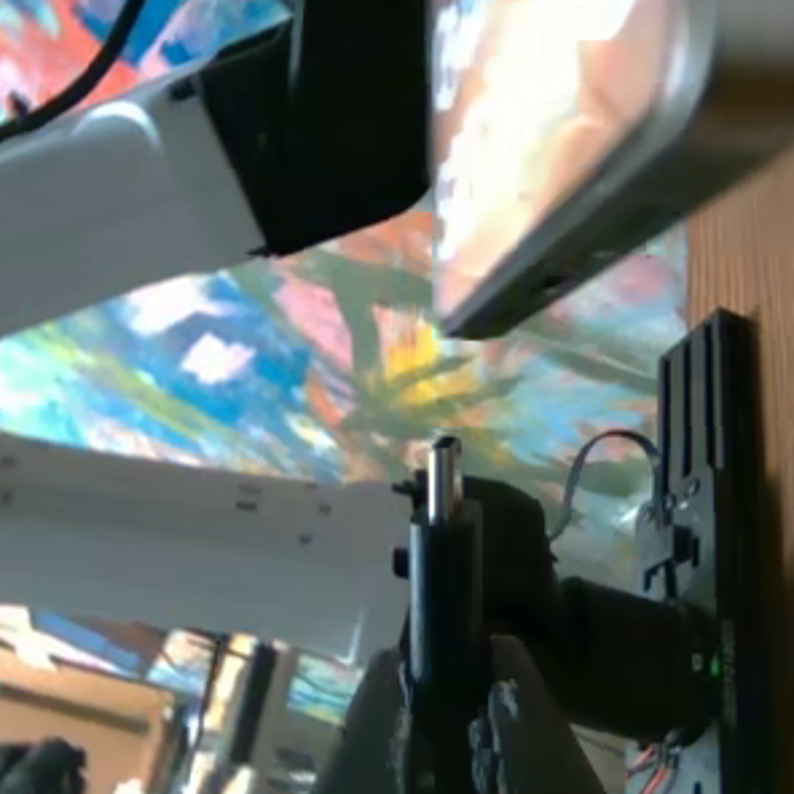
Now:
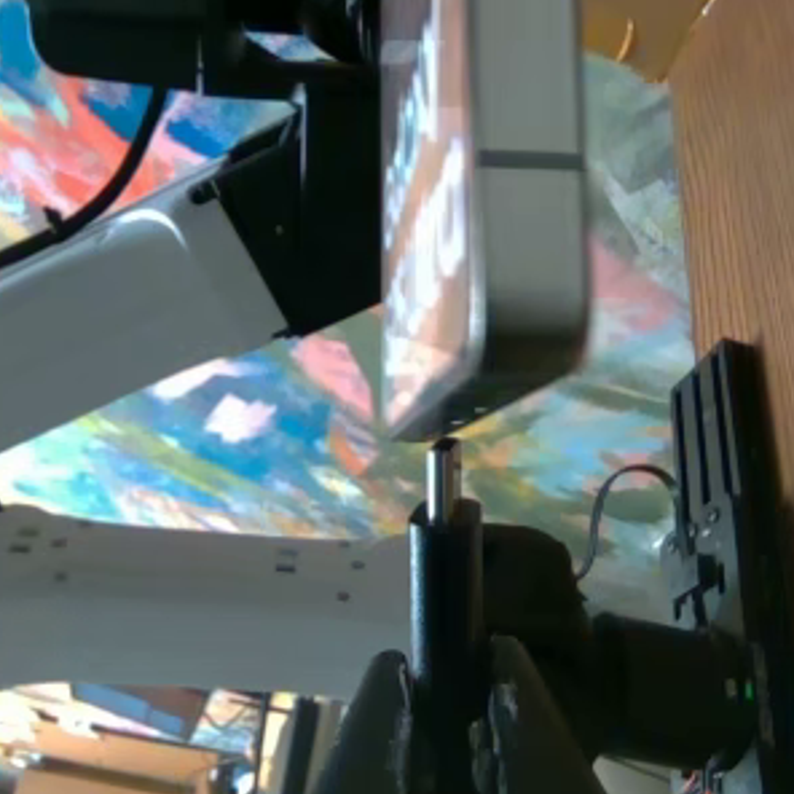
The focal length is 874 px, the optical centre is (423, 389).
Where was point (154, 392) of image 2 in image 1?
[130, 323]
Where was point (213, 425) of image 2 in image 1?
[190, 364]
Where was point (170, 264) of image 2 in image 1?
[141, 165]
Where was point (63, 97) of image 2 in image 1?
[54, 8]
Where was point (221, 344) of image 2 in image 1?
[194, 258]
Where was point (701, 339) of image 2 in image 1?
[694, 310]
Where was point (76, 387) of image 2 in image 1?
[32, 294]
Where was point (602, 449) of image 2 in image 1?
[579, 419]
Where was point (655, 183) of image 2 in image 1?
hidden
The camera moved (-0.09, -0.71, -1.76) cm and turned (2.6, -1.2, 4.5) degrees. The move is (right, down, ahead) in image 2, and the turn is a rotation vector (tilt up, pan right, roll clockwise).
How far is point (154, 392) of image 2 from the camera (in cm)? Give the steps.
Same point in image 1: (130, 323)
Lens distortion: small
Without the rotation = (130, 323) rotated by (-2.6, 1.2, -4.5) degrees = (148, 385)
Parallax in y = 385 - 392 = -7 px, too small to triangulate
Depth by eye ≈ 128.4 cm
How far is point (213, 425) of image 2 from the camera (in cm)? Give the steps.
Same point in image 1: (190, 364)
Lens distortion: small
Without the rotation = (190, 364) rotated by (-2.6, 1.2, -4.5) degrees = (210, 421)
Parallax in y = 421 - 425 = -4 px, too small to triangulate
Depth by eye ≈ 133.5 cm
